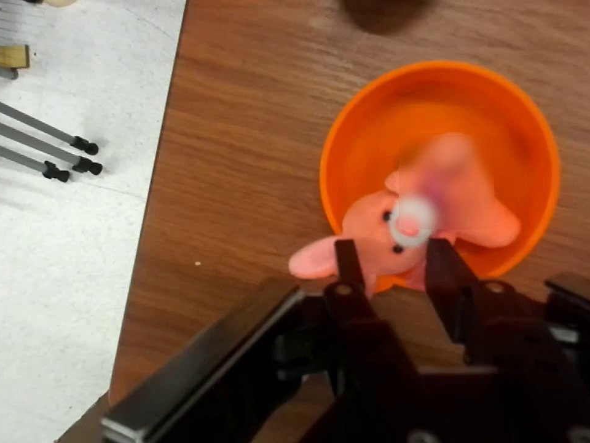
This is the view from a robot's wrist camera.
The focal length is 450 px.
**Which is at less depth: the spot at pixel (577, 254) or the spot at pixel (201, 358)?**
the spot at pixel (201, 358)

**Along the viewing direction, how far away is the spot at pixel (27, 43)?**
1090 mm

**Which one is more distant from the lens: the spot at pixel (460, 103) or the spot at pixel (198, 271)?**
the spot at pixel (198, 271)

